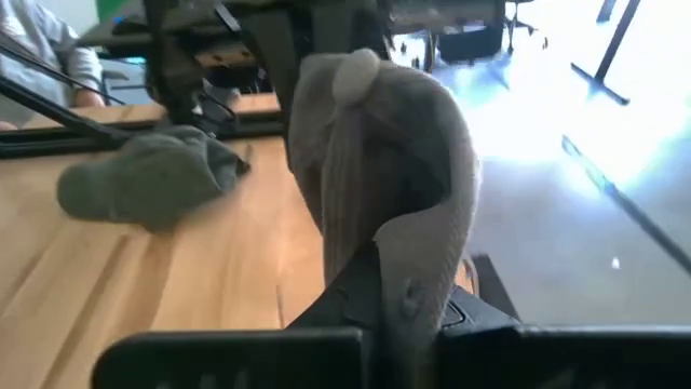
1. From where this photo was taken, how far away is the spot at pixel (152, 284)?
about 16.7 in
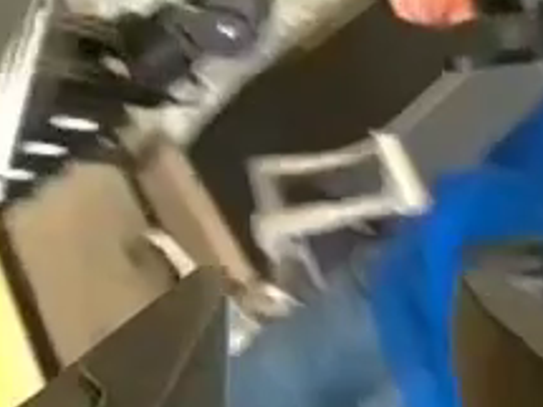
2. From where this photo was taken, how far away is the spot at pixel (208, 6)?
about 29.0 in
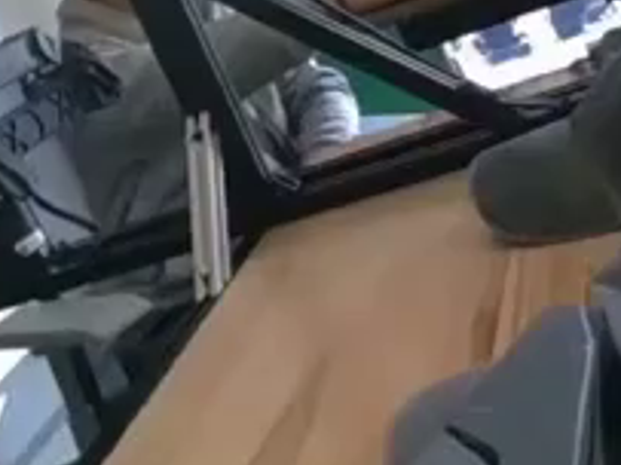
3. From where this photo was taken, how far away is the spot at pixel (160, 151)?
about 36.3 in
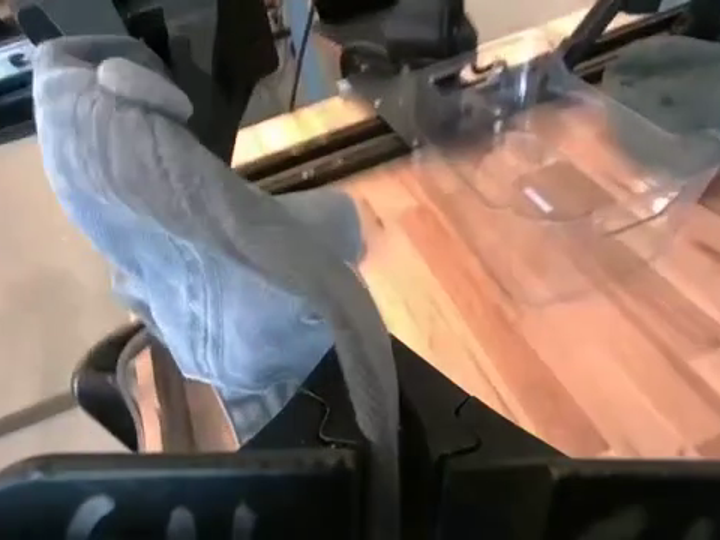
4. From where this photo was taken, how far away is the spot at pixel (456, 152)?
about 22.8 in
